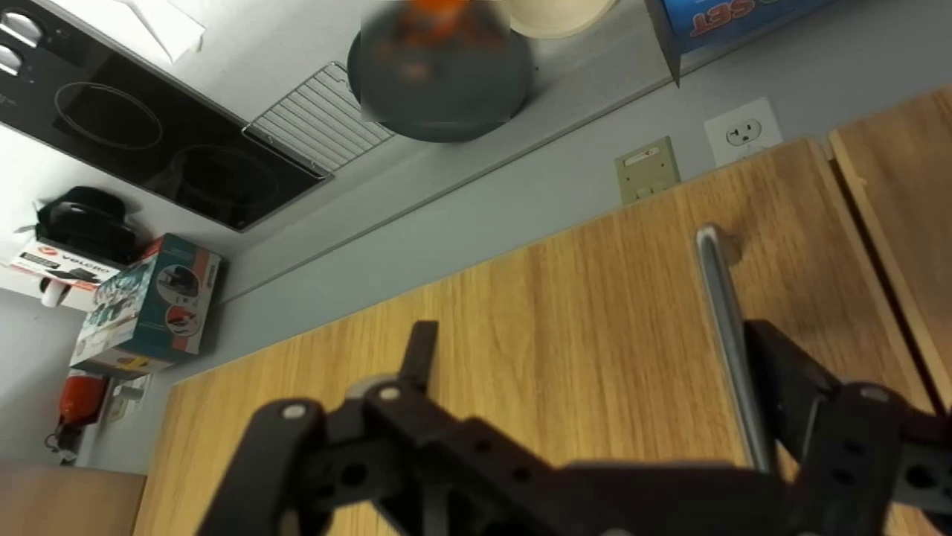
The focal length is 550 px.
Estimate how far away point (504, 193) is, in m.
0.80
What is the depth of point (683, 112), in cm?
65.4
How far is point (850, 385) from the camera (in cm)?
11.9
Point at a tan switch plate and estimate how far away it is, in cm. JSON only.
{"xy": [646, 170], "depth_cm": 65.6}
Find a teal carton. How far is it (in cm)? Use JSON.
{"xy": [160, 305], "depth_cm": 110.7}
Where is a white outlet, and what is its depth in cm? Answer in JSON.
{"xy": [744, 134], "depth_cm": 59.1}
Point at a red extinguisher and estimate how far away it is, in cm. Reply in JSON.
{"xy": [80, 398], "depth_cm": 136.8}
